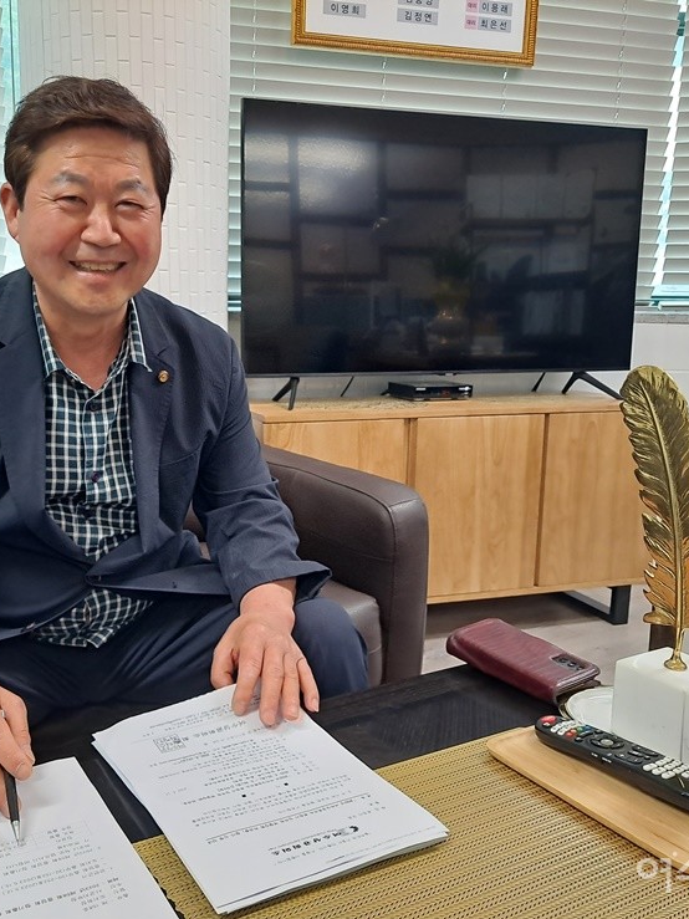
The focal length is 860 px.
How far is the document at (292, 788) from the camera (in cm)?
79.8
